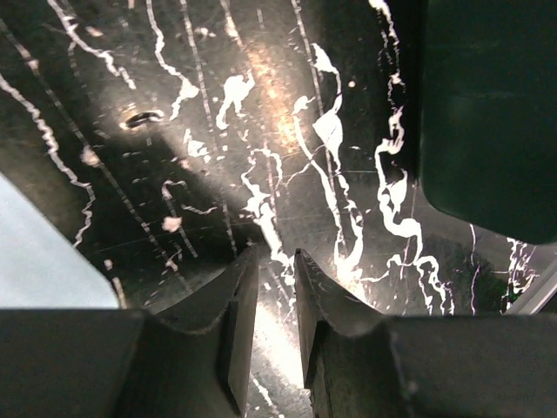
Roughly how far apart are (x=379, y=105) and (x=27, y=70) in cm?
13.9

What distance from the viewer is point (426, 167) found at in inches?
6.79

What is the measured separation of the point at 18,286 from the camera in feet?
0.359

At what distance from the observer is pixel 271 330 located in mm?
172

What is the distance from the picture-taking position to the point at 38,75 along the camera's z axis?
0.097m

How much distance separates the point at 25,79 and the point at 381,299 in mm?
202

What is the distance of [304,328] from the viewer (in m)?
0.111

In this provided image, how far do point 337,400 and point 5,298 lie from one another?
10.9cm

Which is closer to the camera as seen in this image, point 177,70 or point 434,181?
point 177,70

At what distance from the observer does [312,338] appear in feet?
0.280

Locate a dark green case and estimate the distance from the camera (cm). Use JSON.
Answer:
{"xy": [487, 114], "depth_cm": 13.5}

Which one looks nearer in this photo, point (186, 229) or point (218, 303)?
point (218, 303)

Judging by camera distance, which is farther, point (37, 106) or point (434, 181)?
point (434, 181)

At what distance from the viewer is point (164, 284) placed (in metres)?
0.136

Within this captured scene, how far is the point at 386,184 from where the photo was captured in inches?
7.24

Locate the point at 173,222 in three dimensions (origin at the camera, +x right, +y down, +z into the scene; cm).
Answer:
(-4.1, 0.4, 13.0)

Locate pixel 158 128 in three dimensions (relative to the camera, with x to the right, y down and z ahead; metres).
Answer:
(-0.042, -0.029, 0.117)

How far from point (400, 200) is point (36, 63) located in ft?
0.570
